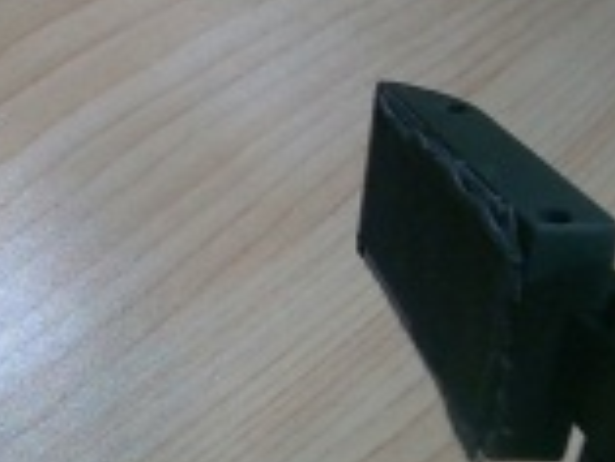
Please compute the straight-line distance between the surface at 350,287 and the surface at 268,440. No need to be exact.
4 cm
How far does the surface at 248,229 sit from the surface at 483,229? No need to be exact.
10 cm
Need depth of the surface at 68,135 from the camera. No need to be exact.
18 cm
